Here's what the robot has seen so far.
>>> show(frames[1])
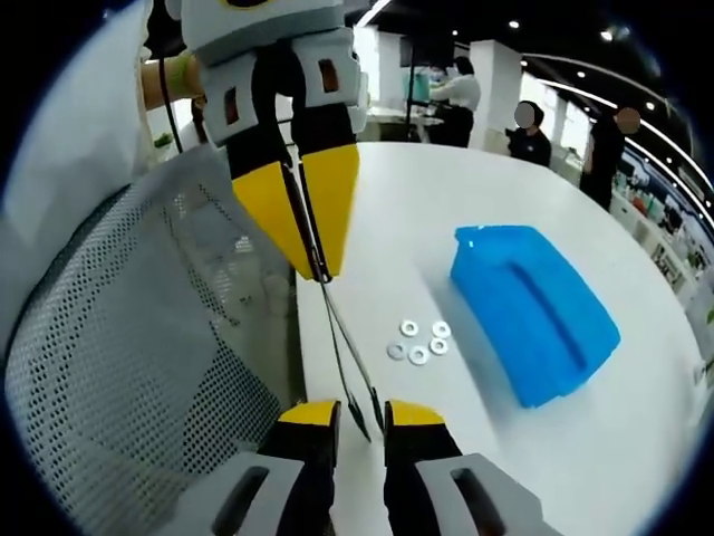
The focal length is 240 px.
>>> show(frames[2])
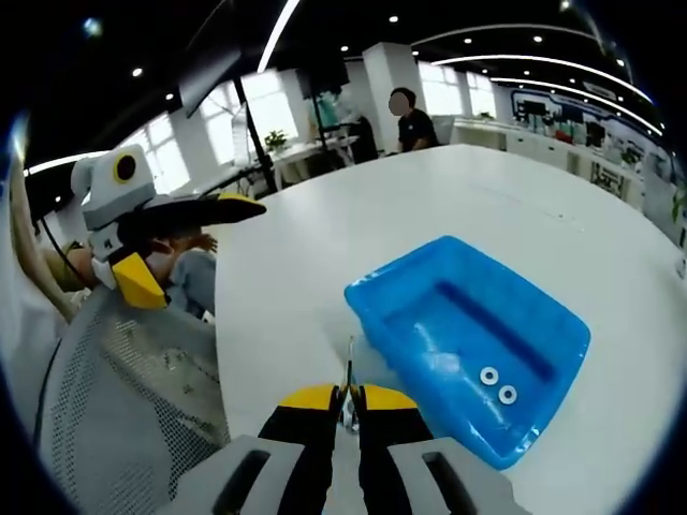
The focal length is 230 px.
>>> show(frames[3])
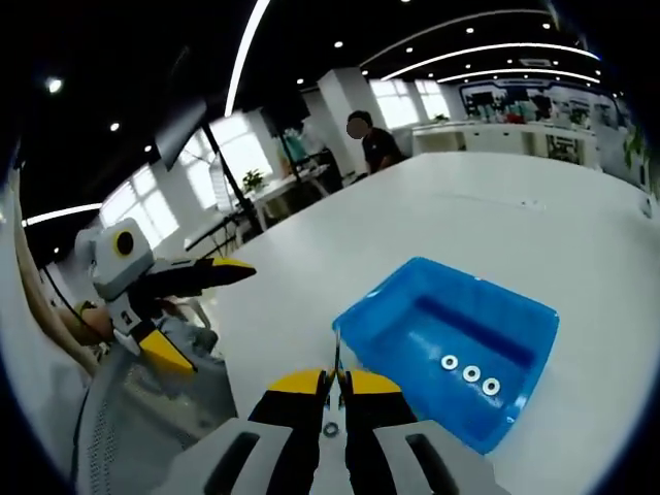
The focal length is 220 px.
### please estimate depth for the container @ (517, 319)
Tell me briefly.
The container @ (517, 319) sits about 131 millimeters away.

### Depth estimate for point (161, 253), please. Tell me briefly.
Looks like 3261 millimeters.

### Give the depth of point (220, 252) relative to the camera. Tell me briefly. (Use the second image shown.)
About 423 millimeters.

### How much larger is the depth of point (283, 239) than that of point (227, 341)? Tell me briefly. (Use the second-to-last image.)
Close to 167 millimeters.

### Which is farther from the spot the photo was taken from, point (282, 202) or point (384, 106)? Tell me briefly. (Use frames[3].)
It's point (384, 106).

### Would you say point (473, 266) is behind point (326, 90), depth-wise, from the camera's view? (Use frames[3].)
No

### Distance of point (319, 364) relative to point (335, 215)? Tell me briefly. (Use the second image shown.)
The distance is about 311 millimeters.

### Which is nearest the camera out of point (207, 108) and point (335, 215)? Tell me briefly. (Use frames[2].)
Point (335, 215) is closer.

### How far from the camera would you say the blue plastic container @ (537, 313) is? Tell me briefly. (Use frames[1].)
Its depth is about 192 millimeters.

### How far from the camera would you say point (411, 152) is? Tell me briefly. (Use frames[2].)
Roughly 817 millimeters from the viewpoint.

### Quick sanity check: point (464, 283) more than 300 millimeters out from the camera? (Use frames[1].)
No

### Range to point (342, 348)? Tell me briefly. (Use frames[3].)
229 millimeters from the camera.

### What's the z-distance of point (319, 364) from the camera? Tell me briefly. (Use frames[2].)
Depth: 188 millimeters.

